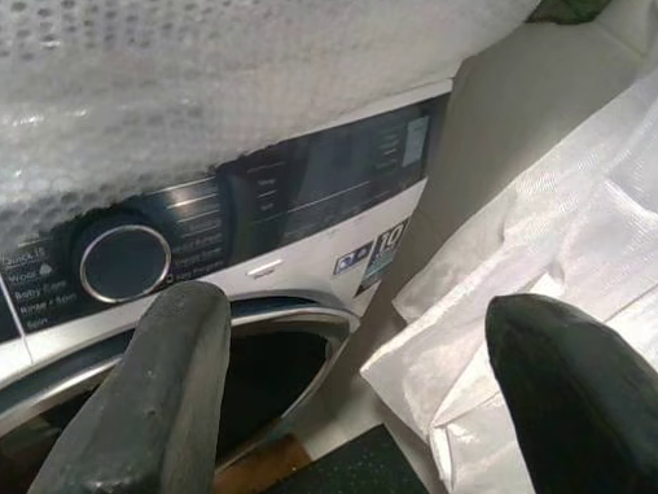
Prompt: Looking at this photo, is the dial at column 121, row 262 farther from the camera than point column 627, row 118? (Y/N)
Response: N

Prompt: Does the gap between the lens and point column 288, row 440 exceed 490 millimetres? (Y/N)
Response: Y

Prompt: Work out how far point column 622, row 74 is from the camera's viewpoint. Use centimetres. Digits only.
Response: 43.5

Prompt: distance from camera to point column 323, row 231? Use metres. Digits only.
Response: 0.402

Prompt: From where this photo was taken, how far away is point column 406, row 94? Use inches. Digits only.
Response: 15.0

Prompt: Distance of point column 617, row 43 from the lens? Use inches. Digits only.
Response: 16.9

